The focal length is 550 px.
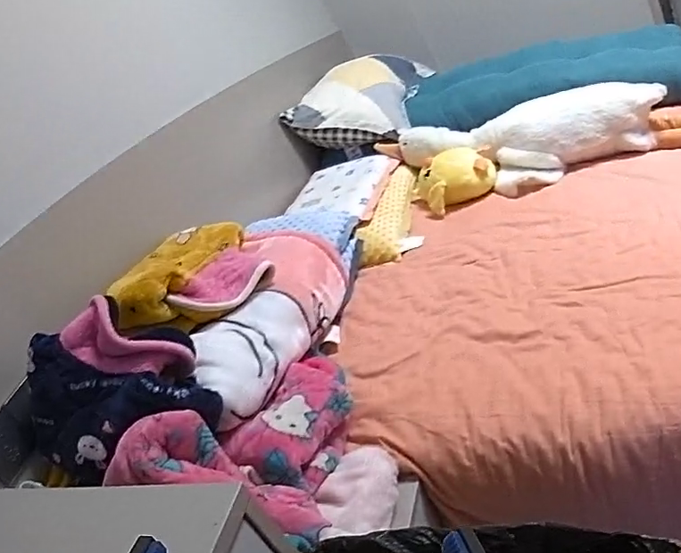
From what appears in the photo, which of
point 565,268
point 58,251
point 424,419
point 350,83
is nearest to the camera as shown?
point 424,419

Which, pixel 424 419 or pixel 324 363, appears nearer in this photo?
pixel 424 419

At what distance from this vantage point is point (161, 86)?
48.11 inches

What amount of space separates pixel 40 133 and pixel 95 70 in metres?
0.243

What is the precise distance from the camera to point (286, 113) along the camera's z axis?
177.4 centimetres

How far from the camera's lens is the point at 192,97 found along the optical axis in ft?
4.377

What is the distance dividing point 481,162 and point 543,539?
3.613ft

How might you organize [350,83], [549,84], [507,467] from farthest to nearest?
[350,83] → [549,84] → [507,467]

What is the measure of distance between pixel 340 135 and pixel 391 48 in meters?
1.151

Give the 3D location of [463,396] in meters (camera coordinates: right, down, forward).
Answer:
(0.184, 0.172, 0.782)

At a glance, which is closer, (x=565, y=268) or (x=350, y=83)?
(x=565, y=268)

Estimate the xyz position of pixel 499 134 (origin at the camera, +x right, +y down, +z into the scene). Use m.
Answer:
(0.421, -0.396, 1.398)

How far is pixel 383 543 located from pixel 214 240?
0.693 m

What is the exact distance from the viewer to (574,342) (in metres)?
0.791

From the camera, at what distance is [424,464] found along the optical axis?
2.391 ft

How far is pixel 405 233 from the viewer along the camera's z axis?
1.318m

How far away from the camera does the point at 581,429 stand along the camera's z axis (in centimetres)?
66.3

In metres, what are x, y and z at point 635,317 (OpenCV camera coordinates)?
(0.466, 0.041, 0.779)

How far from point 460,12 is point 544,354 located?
2208 millimetres

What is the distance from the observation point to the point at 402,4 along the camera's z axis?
8.160 feet

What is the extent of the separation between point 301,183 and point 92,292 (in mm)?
985

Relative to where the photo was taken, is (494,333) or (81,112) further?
(81,112)

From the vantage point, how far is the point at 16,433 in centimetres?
67.7
